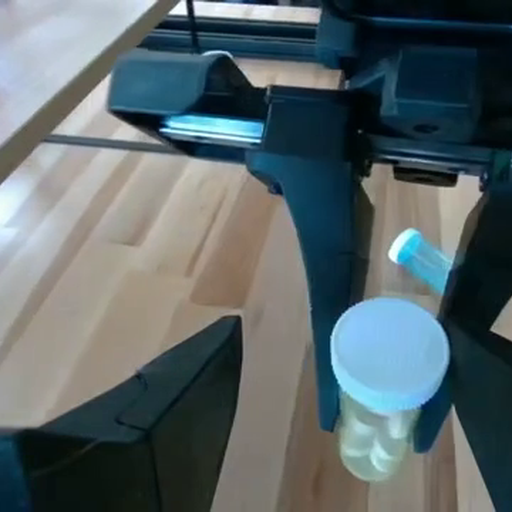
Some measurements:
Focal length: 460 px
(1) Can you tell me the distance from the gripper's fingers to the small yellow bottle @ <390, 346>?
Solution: 1.1 centimeters
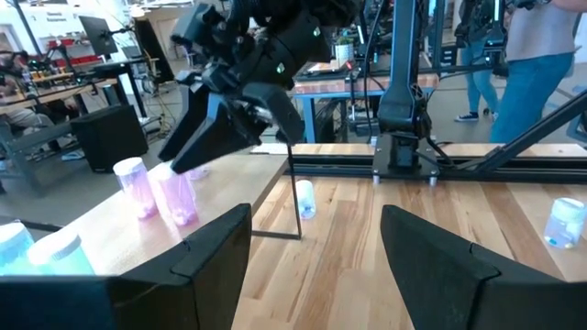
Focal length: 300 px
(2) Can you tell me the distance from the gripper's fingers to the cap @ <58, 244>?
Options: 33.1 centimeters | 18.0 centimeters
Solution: 18.0 centimeters
